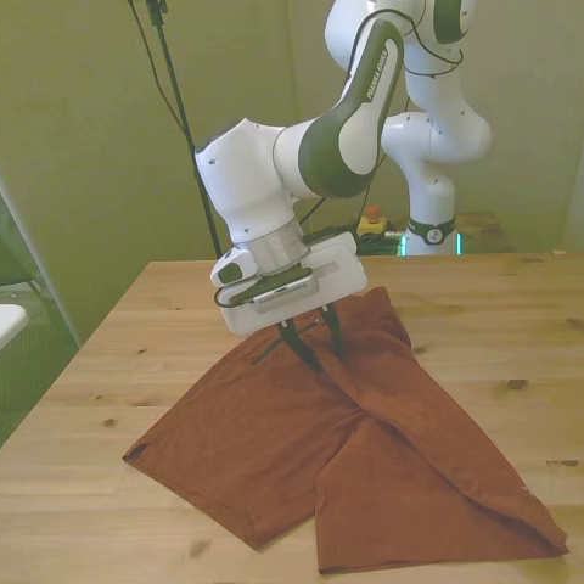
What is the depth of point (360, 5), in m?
0.634
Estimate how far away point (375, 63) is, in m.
0.584
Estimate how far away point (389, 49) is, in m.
0.610
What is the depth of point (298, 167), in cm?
56.3
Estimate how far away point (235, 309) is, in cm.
63.9
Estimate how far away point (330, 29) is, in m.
0.655
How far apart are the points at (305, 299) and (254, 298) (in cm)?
6.8
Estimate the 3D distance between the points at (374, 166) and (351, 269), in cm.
13.9
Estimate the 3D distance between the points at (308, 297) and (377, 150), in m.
0.211
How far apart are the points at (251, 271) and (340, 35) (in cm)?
33.9
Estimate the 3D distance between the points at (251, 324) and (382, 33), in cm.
41.4
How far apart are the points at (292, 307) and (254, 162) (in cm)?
19.7
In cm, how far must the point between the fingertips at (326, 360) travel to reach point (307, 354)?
3.5
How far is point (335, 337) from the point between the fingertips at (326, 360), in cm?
4.8
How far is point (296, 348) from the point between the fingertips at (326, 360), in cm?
5.3
